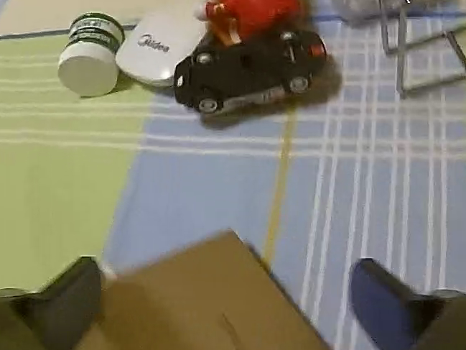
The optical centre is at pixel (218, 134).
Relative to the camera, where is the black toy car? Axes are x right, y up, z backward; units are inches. (0.8, 1.2, -8.6)
